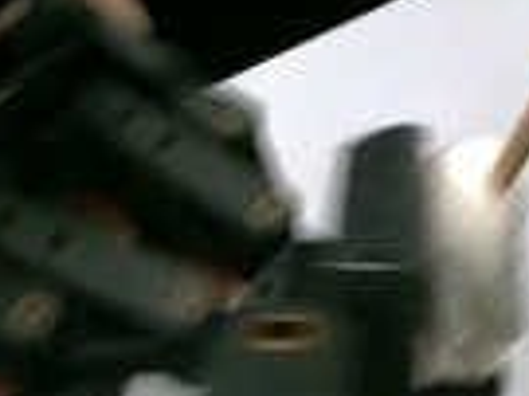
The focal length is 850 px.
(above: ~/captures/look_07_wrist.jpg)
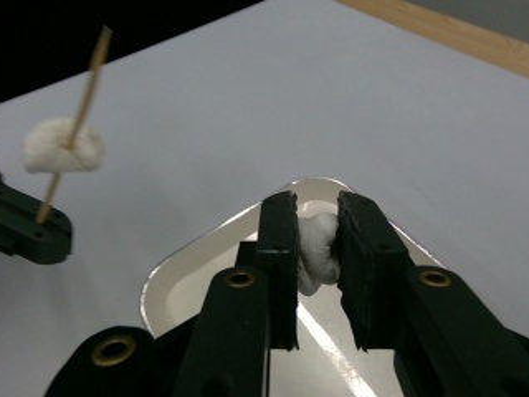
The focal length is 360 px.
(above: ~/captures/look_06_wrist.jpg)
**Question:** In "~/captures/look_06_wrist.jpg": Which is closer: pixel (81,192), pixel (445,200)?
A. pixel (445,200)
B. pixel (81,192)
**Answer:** A.

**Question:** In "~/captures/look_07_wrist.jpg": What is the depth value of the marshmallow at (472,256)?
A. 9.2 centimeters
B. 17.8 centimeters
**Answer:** A.

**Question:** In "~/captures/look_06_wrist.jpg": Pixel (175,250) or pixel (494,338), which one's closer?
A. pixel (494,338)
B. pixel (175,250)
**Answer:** A.

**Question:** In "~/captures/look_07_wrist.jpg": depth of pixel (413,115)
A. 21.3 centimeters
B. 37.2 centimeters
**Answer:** B.

